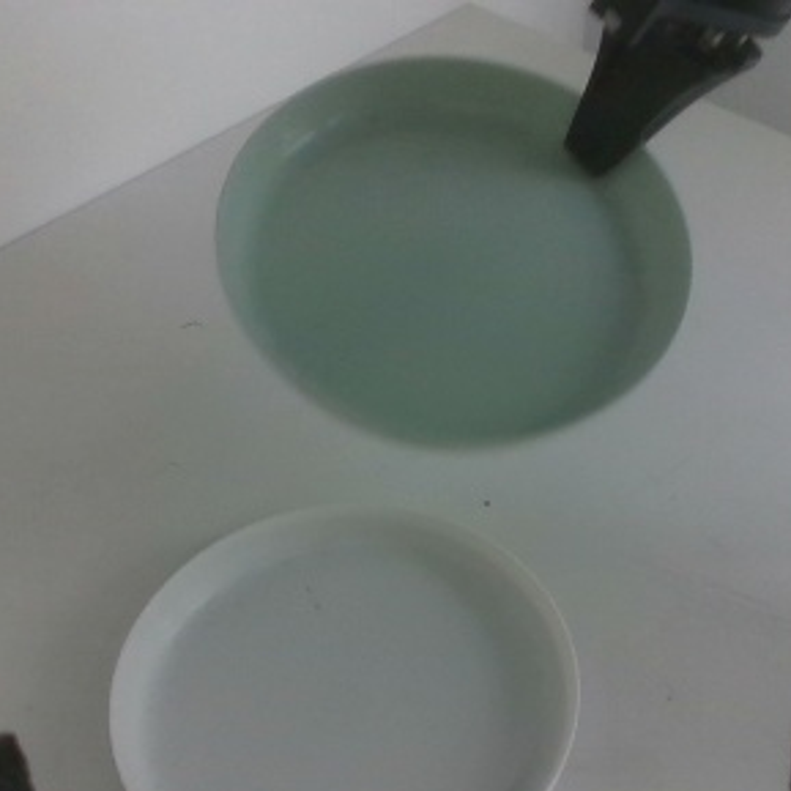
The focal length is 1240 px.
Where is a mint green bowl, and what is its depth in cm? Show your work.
Position in the image: (452, 277)
Edge pixels: (220, 253), (688, 253)
Size in the image = 688 - 220 = 468 px
Physical size ≈ 17.6 cm
Distance from the camera = focal length × physical size / size in the image = 1240 × 17.6 / 468 = 46.6 cm
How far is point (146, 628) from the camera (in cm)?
52.8
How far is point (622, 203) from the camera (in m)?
0.48
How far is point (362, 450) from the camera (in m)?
0.63
